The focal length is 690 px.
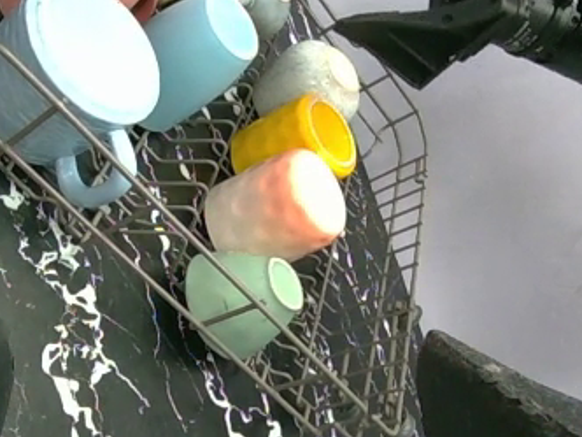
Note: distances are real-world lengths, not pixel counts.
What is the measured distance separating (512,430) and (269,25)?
555mm

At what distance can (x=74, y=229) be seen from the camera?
18.45 inches

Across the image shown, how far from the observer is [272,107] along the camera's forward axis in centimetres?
68.6

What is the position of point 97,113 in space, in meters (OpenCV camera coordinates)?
(-0.114, -0.062, 0.399)

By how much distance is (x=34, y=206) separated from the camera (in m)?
0.45

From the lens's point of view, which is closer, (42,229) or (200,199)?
(42,229)

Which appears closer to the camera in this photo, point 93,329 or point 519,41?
point 93,329

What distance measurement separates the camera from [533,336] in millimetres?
817

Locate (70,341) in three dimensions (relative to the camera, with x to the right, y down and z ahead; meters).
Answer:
(-0.145, 0.081, 0.439)

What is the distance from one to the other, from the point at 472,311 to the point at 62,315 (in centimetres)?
55.7

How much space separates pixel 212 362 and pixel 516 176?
0.46 metres

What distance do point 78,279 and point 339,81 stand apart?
33.5 centimetres

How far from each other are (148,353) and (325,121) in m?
0.26

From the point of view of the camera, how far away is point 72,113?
392 mm

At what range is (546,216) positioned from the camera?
2.659ft

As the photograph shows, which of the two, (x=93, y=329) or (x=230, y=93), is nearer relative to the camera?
(x=93, y=329)

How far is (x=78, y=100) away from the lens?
0.39m

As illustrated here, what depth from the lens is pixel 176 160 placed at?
0.59 meters

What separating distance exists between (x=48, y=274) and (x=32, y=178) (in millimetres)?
67

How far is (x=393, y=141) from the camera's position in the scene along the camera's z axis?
35.40 inches

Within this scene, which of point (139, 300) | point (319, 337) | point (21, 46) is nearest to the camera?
point (21, 46)

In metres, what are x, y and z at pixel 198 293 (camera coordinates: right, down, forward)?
(-0.069, 0.056, 0.507)

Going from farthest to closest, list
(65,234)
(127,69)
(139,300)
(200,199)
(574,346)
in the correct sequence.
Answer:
(574,346) → (200,199) → (139,300) → (65,234) → (127,69)
